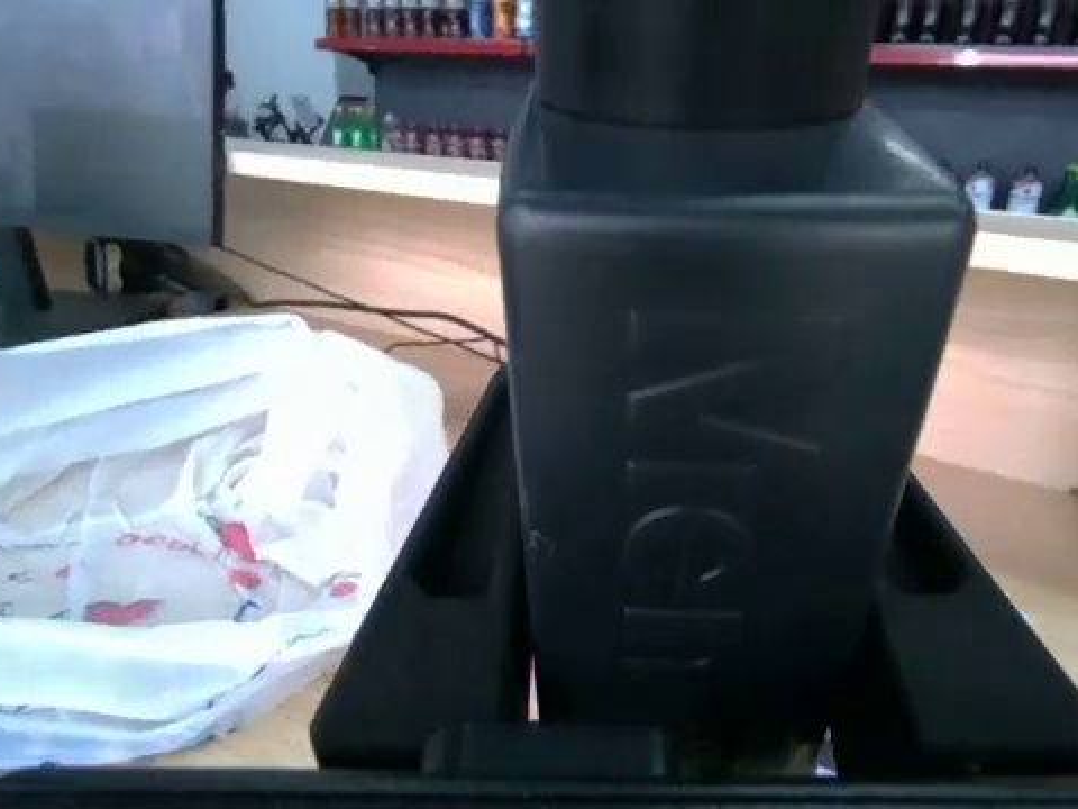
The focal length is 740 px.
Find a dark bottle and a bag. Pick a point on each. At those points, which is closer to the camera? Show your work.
Dark bottle: at (710, 491), depth ~ 6.7 cm
Bag: at (167, 473), depth ~ 45.1 cm
Comparison: 6.7 < 45.1
Closer: dark bottle
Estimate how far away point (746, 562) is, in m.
0.072
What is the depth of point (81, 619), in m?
0.337
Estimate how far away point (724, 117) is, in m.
0.060
